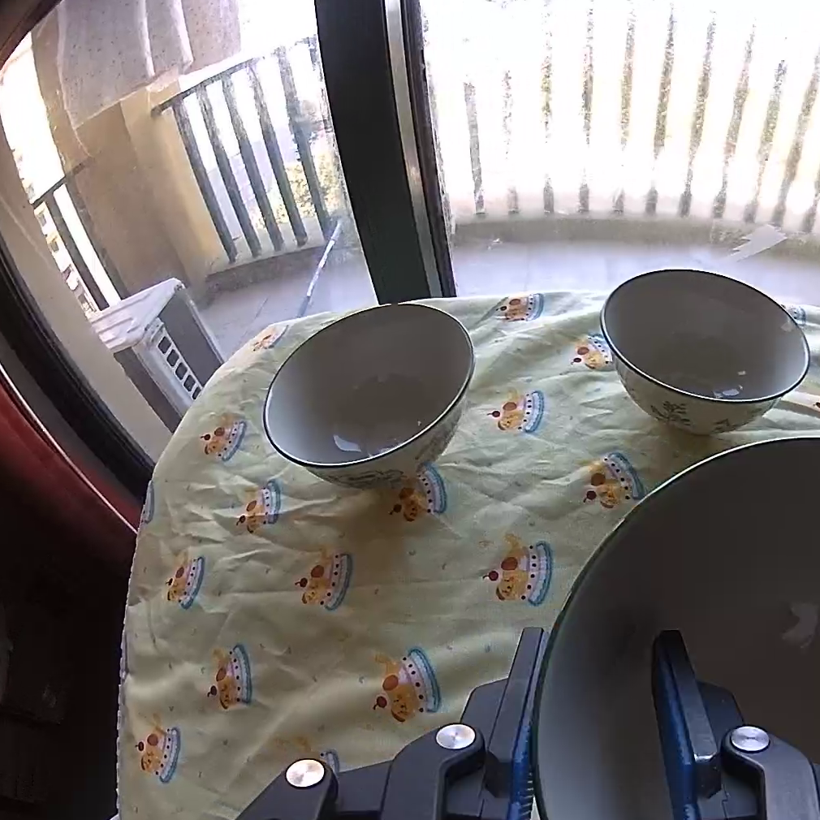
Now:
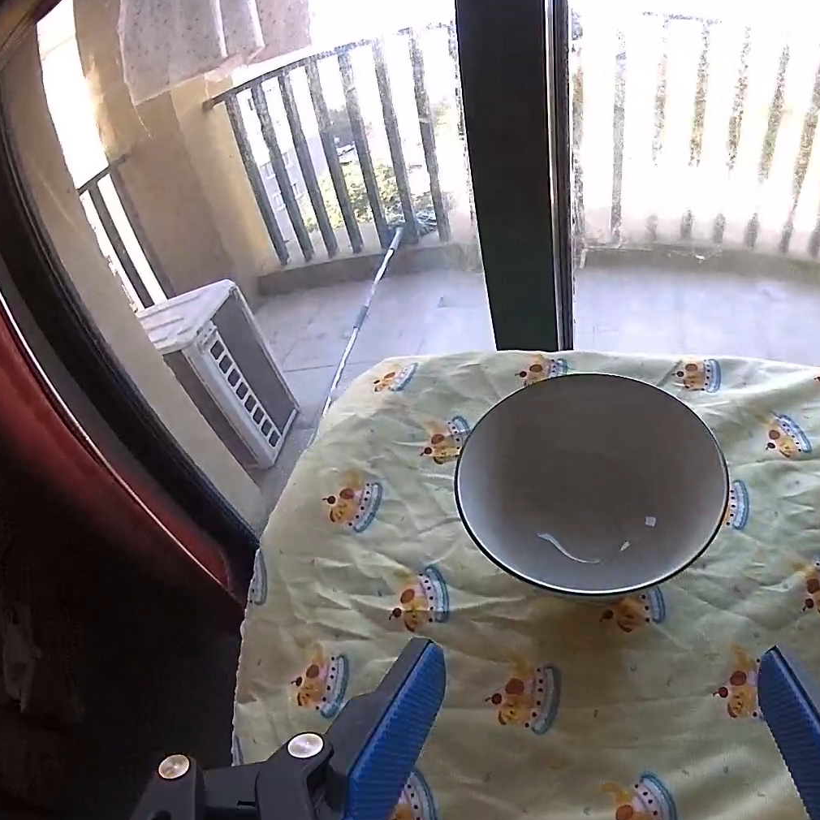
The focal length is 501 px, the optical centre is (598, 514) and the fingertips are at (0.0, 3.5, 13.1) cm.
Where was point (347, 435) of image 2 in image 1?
[226, 387]
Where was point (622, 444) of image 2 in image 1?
[410, 362]
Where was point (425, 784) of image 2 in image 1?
[246, 657]
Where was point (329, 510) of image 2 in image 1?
[204, 445]
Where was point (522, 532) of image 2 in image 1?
[321, 437]
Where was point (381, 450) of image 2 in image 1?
[250, 395]
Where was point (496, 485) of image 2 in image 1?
[304, 404]
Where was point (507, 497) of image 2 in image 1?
[312, 413]
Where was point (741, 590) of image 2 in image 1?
[522, 484]
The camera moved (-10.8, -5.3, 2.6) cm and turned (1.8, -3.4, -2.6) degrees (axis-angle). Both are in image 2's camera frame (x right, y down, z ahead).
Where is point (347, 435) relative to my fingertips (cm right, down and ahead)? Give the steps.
Match in image 1: (226, 387)
Lens distortion: too large to triangulate
Depth by eye ~ 31.1 cm
Right of the camera ~ -17.2 cm
Down from the camera ~ -5.4 cm
From the fingertips = (right, down, depth) - fingertips = (-17.2, -5.4, 31.1) - (0.0, 3.5, 13.1) = (-17.2, -8.9, 18.0) cm
If I closed now, would that point be between the fingertips? no
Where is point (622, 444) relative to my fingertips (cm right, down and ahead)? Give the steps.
Match in image 1: (410, 362)
Lens distortion: too large to triangulate
Depth by eye ~ 26.8 cm
Right of the camera = (x - centre x) * depth / focal length = (622 - 598) * 26.8 / 501 = 1.3 cm
Down from the camera = (y - centre y) * depth / focal length = (444 - 514) * 26.8 / 501 = -3.7 cm
From the fingertips = (right, down, depth) - fingertips = (1.3, -3.7, 26.8) - (0.0, 3.5, 13.1) = (1.3, -7.2, 13.7) cm
If I closed now, would that point be between the fingertips? no
